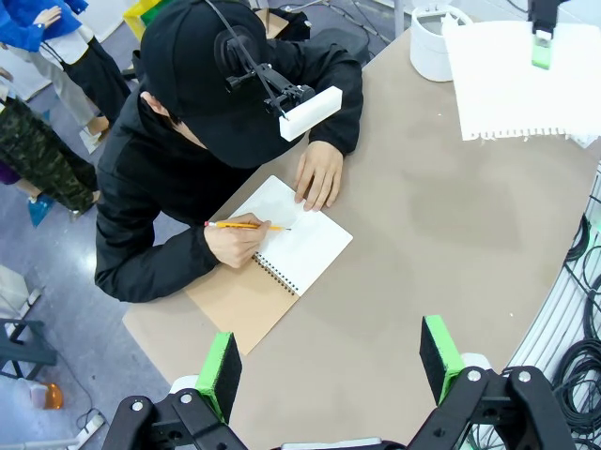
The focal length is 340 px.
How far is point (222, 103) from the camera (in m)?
0.37
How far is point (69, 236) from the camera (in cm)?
180.4
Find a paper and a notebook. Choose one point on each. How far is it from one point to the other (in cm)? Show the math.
Paper: pixel (510, 97), depth ≈ 31.5 cm
Notebook: pixel (245, 300), depth ≈ 58.2 cm
Difference across the image ≈ 43.3 cm
Depth difference = 58.2 − 31.5 = 26.7 cm
Distance = √(difference across the image² + depth difference²) = √(43.3² + 26.7²) = 50.9 cm
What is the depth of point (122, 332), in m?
1.51
